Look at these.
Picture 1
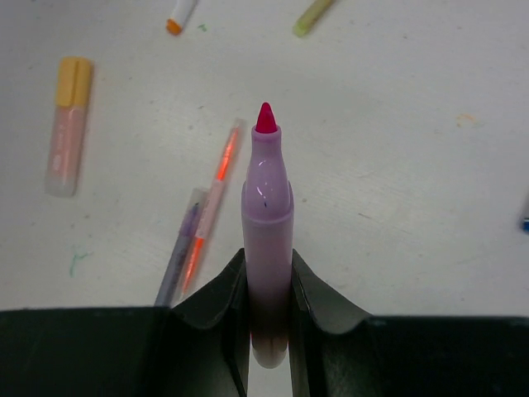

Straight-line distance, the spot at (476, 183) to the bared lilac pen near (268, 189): 230 millimeters.
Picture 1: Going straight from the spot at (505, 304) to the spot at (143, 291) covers 284 millimeters.
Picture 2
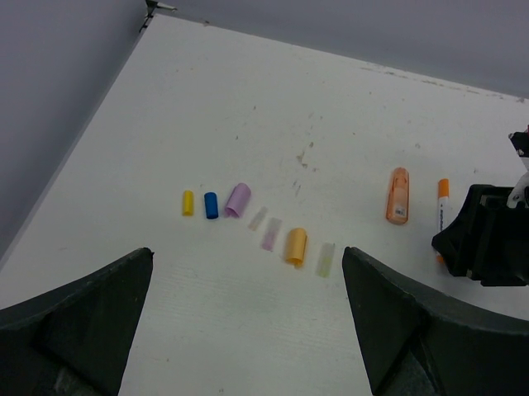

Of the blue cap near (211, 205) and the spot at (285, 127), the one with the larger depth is the spot at (285, 127).
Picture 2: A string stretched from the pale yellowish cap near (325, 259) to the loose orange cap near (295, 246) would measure 45 millimeters.
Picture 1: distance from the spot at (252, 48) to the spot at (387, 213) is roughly 174 millimeters
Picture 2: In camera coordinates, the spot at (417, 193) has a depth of 443 millimeters.
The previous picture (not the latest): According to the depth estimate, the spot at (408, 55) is 258 millimeters from the camera.
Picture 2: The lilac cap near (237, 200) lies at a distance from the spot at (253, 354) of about 171 millimeters.
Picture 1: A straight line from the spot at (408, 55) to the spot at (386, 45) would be 19 millimeters long.
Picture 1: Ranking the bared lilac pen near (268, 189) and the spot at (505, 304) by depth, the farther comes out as the spot at (505, 304).
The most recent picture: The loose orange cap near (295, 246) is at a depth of 372 millimeters.
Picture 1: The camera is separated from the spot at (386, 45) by 260 millimeters.
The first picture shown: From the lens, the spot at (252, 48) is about 269 millimeters away.
